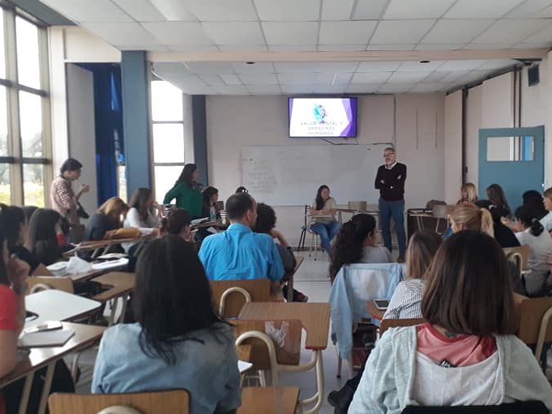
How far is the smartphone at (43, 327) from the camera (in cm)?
222.1
